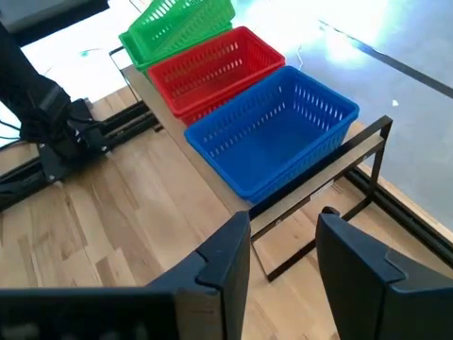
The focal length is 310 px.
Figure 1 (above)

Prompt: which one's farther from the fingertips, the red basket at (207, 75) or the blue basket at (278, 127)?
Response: The red basket.

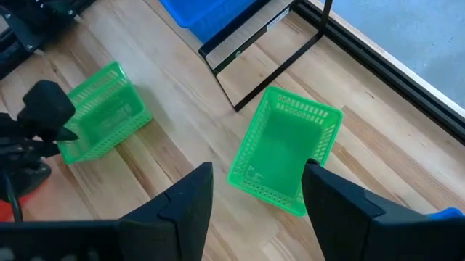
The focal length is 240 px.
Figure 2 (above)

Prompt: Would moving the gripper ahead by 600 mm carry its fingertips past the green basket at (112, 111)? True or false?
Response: True.

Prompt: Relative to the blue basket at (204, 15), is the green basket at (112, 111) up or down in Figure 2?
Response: Down.

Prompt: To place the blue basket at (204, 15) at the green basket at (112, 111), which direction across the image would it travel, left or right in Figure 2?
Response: Left.

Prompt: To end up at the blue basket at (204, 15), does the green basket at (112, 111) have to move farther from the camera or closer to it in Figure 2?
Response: Closer.

